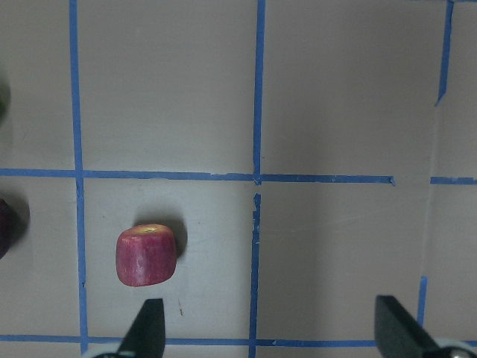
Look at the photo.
required lateral move for the apple near (146, 256):
Left.
gripper approach distance the apple near (146, 256):
0.244 m.
